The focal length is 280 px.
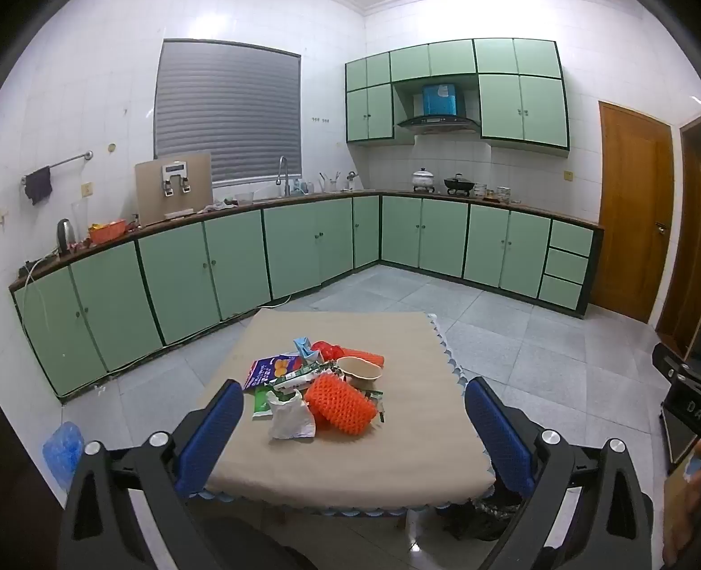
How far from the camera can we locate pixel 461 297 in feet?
6.96

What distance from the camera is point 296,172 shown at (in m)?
2.48

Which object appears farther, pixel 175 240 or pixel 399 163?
pixel 399 163

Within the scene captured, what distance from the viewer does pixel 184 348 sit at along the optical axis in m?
1.48

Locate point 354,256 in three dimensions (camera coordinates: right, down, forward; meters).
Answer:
(0.043, -0.277, 2.618)

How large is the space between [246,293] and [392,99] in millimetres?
2323

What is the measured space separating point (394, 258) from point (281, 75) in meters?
2.23

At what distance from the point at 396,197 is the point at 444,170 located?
2.193ft

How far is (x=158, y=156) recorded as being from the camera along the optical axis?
148.5 cm

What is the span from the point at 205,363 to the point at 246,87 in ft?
7.27

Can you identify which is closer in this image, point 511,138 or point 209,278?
point 209,278

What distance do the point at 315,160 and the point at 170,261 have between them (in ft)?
6.09

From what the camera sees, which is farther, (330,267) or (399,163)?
(399,163)

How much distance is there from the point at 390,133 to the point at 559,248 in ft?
6.30

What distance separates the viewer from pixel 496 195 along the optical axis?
206.1 centimetres

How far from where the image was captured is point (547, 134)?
1.52 metres

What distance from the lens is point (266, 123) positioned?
2.09 meters

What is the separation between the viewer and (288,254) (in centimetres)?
202.3

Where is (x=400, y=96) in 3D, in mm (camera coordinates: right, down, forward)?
(525, -2028, 2398)

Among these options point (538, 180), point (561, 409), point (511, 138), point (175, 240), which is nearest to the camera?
point (561, 409)

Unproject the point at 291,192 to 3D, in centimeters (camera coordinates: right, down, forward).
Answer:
(-56.0, -87.8, 246.4)

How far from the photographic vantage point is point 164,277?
1343 mm

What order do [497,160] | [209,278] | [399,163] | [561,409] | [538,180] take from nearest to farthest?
[561,409], [209,278], [538,180], [497,160], [399,163]
